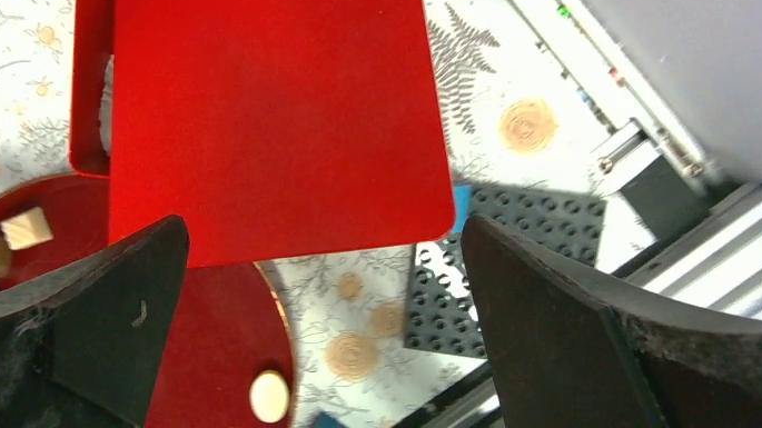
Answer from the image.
fingertip-to-red box lid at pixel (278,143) distance: 4.8 inches
